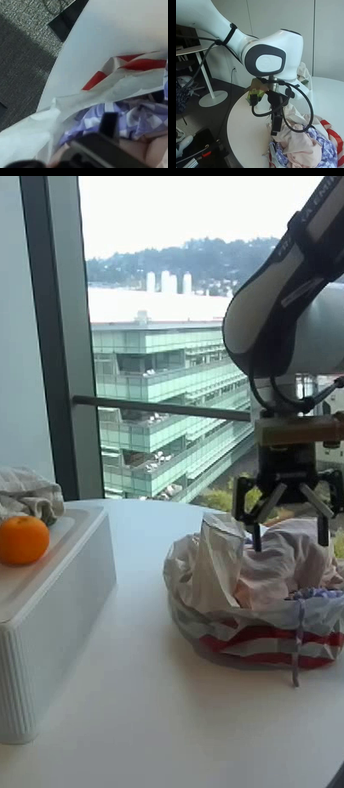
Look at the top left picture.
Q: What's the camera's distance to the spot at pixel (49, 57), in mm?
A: 1134 millimeters
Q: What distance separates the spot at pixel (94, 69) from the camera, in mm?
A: 344 millimeters
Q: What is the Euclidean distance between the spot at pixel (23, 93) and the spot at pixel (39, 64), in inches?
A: 4.4 inches
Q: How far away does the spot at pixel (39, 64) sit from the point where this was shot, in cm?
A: 114.4 centimeters
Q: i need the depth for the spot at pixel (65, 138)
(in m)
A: 0.268 meters
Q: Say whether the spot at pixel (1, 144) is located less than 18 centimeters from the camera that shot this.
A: no
